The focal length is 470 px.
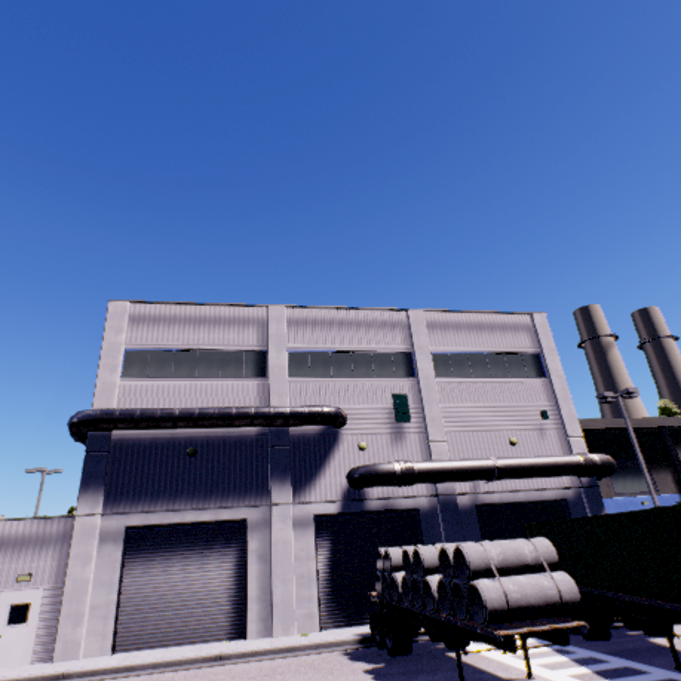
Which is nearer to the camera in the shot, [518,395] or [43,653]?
[43,653]

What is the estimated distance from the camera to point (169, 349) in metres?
23.6

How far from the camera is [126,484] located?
20.8 meters

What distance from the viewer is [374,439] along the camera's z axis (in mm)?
24102

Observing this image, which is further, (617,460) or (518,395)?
(617,460)

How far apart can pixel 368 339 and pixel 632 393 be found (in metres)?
15.5

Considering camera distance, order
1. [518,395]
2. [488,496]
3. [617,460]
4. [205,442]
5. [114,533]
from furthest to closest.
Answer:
[617,460] → [518,395] → [488,496] → [205,442] → [114,533]

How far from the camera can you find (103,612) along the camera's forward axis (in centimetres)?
1894

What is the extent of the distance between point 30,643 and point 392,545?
14.7 meters

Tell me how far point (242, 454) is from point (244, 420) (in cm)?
172

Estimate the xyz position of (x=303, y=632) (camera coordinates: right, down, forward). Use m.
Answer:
(-1.55, 11.94, 20.23)

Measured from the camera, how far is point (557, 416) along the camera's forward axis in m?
27.0

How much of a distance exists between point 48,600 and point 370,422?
1514 centimetres

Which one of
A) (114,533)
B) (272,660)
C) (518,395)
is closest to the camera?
(272,660)

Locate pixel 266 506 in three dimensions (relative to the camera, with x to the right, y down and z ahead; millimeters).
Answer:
(-3354, 7477, 21758)

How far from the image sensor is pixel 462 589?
38.4 feet

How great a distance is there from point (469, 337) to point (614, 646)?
50.9ft

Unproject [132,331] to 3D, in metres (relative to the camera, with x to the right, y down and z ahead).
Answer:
(-10.42, -0.38, 23.49)

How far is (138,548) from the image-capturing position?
2028cm

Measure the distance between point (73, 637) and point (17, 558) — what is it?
12.3 feet

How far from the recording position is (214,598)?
20.2 meters

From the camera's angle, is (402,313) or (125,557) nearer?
(125,557)

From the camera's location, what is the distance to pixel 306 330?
25656 millimetres
